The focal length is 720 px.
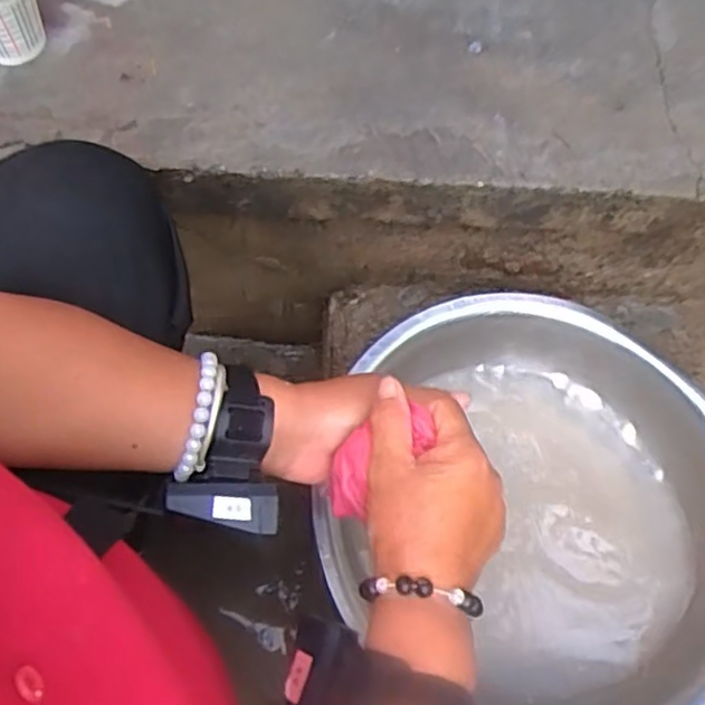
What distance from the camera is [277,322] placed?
866mm

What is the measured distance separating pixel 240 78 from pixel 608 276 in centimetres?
42.5

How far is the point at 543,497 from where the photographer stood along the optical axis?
2.219 feet

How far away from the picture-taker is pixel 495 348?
2.296 feet

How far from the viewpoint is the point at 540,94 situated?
62.6cm

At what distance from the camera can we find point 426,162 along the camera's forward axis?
1.952ft

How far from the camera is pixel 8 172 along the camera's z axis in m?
0.44

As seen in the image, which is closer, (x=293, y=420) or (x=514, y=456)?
(x=293, y=420)

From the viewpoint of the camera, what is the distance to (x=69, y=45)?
633 mm

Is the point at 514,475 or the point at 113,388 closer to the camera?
the point at 113,388

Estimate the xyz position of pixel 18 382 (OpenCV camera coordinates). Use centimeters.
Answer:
(-17.8, 1.6, 37.5)

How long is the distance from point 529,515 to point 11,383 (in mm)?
463

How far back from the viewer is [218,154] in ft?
1.92

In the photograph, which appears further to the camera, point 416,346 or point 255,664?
point 255,664

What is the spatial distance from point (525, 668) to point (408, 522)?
0.31m

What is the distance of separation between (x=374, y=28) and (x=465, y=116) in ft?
0.41

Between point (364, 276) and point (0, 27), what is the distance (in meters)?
0.41

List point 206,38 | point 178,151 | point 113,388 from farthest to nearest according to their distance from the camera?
1. point 206,38
2. point 178,151
3. point 113,388

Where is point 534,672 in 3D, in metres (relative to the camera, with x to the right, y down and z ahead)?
(0.148, 0.260, 0.619)

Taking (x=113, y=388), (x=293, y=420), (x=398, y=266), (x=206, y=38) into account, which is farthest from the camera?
(x=398, y=266)

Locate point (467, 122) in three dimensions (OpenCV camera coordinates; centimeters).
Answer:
(9.9, -19.9, 61.3)

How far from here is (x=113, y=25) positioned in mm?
643

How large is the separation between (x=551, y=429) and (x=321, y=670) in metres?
0.39
